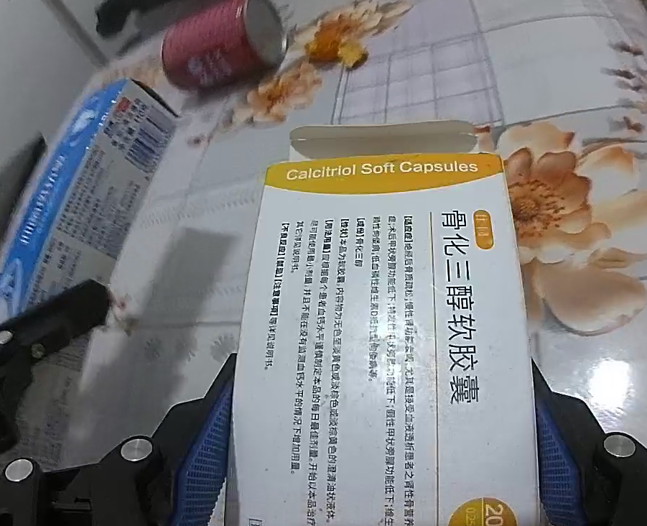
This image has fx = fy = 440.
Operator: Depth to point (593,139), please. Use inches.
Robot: I'd estimate 6.4 in.
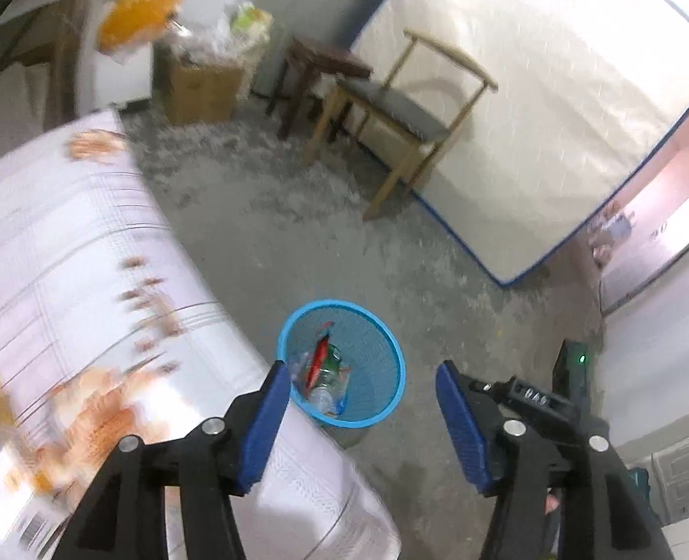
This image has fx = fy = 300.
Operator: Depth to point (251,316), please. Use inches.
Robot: I'd estimate 28.7 in.
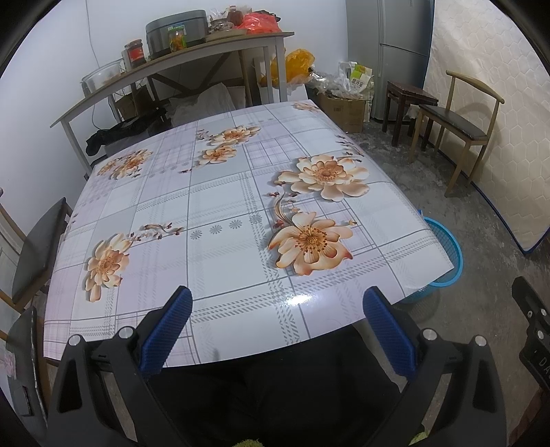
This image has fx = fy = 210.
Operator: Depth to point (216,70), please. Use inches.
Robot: I'd estimate 47.8 in.
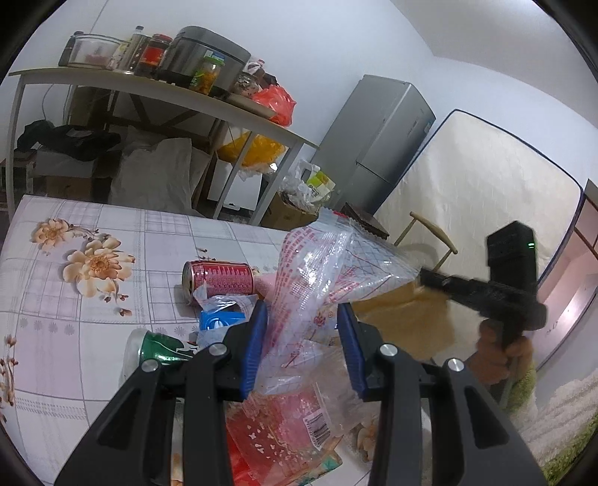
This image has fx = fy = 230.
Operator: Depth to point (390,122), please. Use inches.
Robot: I'd estimate 59.9 in.
